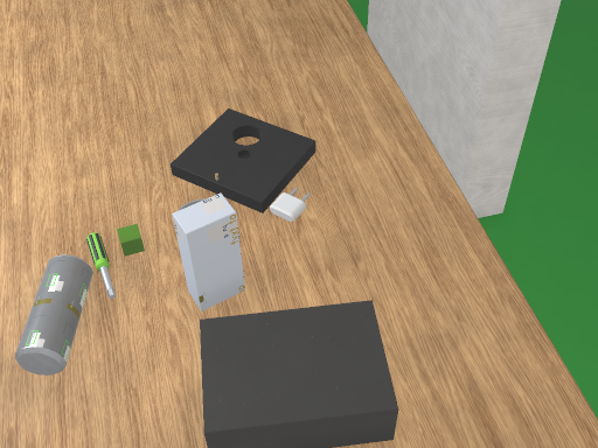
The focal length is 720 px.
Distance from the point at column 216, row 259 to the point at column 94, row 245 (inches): 7.5
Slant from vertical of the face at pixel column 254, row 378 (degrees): 90
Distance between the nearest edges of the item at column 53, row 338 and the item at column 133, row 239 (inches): 1.9
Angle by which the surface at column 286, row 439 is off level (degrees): 90
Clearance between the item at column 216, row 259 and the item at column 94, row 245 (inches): 3.3
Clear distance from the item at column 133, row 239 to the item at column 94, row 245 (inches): 0.8
